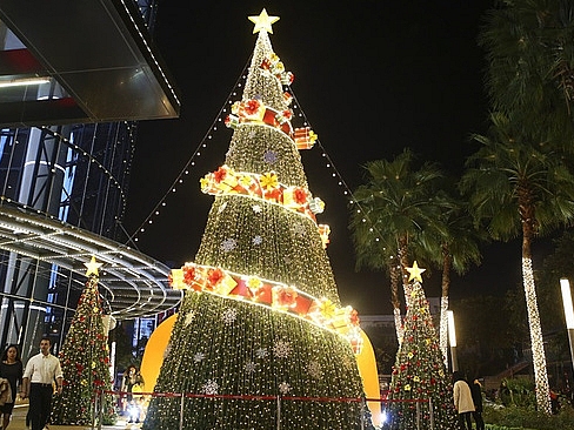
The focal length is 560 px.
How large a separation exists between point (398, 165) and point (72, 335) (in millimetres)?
15124

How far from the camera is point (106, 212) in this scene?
31512mm

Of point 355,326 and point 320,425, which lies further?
point 355,326

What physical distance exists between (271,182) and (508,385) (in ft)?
52.1

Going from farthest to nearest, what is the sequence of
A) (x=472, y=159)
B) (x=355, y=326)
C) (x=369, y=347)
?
(x=472, y=159)
(x=369, y=347)
(x=355, y=326)

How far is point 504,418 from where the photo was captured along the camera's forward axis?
17.2m

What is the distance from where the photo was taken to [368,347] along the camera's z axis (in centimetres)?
1738

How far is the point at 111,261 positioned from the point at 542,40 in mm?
16203

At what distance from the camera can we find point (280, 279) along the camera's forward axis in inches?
439

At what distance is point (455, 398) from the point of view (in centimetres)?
1332

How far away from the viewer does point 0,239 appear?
65.8ft

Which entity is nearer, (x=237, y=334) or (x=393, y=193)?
(x=237, y=334)

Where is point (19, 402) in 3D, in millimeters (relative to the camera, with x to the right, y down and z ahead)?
(-10828, 7593, 22073)

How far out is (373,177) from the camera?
24279 millimetres

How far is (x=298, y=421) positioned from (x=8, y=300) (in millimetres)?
16655

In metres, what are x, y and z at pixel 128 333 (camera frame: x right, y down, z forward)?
(-15.39, 11.50, 53.44)

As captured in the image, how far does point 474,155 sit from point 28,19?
1722 centimetres

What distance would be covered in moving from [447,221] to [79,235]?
15.1 m

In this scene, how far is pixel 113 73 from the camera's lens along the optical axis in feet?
23.6

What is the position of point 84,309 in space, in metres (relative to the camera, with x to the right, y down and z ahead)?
(-5.25, 2.45, 14.18)

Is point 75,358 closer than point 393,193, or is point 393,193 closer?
point 75,358

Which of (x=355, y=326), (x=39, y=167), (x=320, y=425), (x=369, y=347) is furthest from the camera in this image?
(x=39, y=167)

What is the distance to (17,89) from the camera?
24.5 ft
